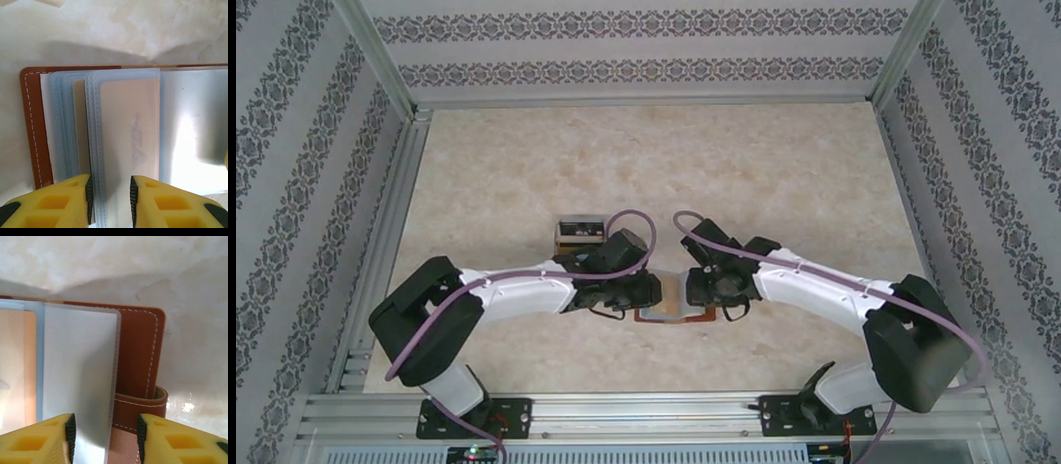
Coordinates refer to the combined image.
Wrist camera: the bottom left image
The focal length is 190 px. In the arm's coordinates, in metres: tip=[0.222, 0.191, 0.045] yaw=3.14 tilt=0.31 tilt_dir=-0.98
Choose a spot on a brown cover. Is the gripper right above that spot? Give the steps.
Brown cover: pixel (139, 355)
Going straight down, the gripper lands at: (106, 422)
Offset right in the image ≈ 0.015 m
Offset up in the image ≈ 0.033 m
Image right, in the arm's axes = (cos(yaw), sin(yaw)) = (cos(3.14), sin(3.14)) = (-1.000, 0.002)
Image up, in the arm's axes = (-sin(yaw), cos(yaw)) = (-0.002, -1.000)
Move = offset right × image right + offset up × image up = 0.015 × (-1.000, 0.002) + 0.033 × (-0.002, -1.000) = (-0.015, -0.033) m
Goal = tip + move = (0.222, 0.191) + (-0.015, -0.033) = (0.207, 0.158) m
Distance to move = √((-0.015)² + (-0.033)²) = 0.036 m
Lined up (within 0.02 m)? 0.036 ≥ 0.02, so no
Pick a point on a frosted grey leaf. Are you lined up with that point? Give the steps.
Frosted grey leaf: pixel (78, 374)
Going straight down, the gripper lands at: (106, 422)
Offset right in the image ≈ -0.015 m
Offset up in the image ≈ 0.024 m
Image right, in the arm's axes = (cos(yaw), sin(yaw)) = (cos(3.14), sin(3.14)) = (-1.000, 0.002)
Image up, in the arm's axes = (-sin(yaw), cos(yaw)) = (-0.002, -1.000)
Move = offset right × image right + offset up × image up = -0.015 × (-1.000, 0.002) + 0.024 × (-0.002, -1.000) = (0.015, -0.024) m
Goal = tip + move = (0.222, 0.191) + (0.015, -0.024) = (0.237, 0.167) m
Distance to move = √(0.015² + (-0.024)²) = 0.028 m
Lined up (within 0.02 m)? 0.028 ≥ 0.02, so no
